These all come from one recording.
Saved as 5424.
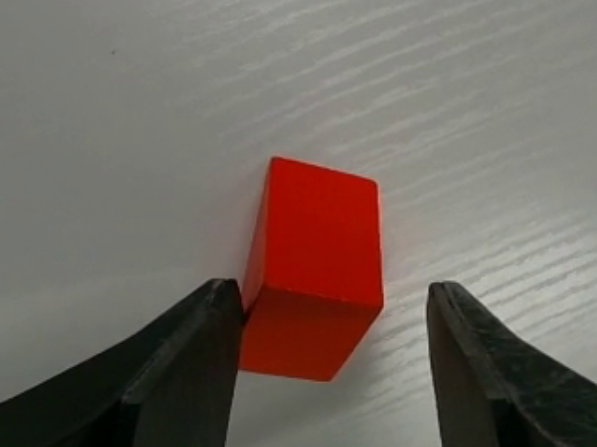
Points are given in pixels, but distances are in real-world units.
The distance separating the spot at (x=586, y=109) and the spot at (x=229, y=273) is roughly 9.3 cm.
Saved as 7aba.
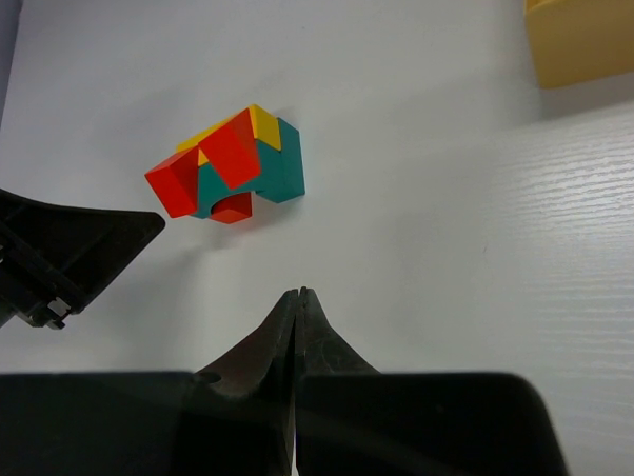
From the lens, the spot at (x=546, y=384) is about 19.3 cm away.
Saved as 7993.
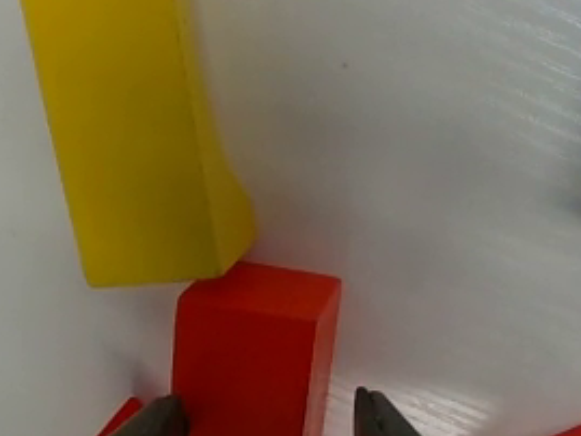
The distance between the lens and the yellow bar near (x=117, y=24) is 13.4 cm.
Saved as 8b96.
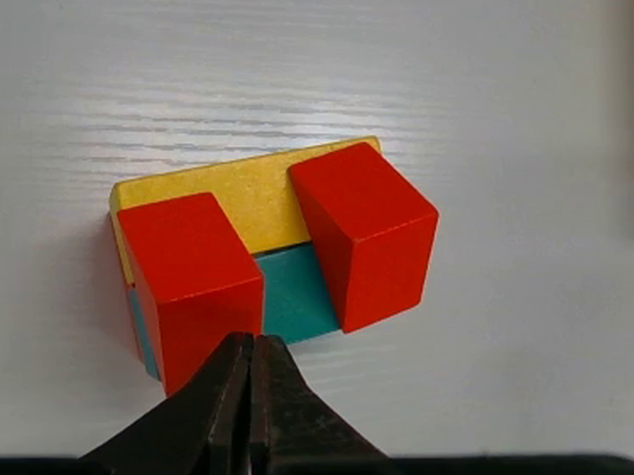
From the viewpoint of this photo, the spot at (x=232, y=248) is 15.6 cm away.
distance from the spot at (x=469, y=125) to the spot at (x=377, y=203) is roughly 10.8 cm
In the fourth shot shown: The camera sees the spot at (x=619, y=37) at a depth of 29.5 cm.
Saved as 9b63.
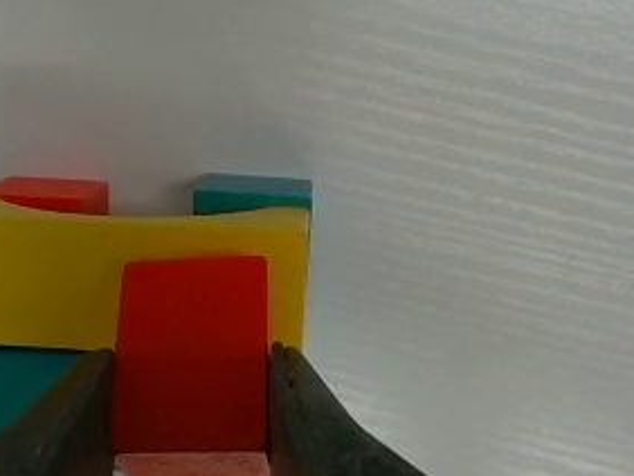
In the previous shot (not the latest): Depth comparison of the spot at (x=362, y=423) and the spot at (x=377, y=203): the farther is the spot at (x=362, y=423).
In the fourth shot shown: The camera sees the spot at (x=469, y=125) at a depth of 26.1 cm.
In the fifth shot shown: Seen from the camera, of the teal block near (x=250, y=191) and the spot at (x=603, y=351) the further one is the spot at (x=603, y=351).
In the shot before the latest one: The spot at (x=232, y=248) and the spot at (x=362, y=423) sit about 10.3 cm from each other.
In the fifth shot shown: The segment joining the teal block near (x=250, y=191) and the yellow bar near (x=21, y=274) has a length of 5.1 cm.
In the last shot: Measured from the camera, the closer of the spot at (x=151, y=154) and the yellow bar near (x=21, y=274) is the yellow bar near (x=21, y=274).
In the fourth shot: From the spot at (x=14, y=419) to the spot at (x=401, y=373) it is 13.0 cm.
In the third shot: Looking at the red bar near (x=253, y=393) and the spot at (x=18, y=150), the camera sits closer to the red bar near (x=253, y=393).
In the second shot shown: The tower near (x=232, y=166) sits 25.1 cm from the camera.
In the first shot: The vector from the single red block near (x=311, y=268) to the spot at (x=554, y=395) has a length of 6.9 cm.
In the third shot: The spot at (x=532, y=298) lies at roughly 15.6 cm from the camera.
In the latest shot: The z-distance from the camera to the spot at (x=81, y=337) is 16.7 cm.
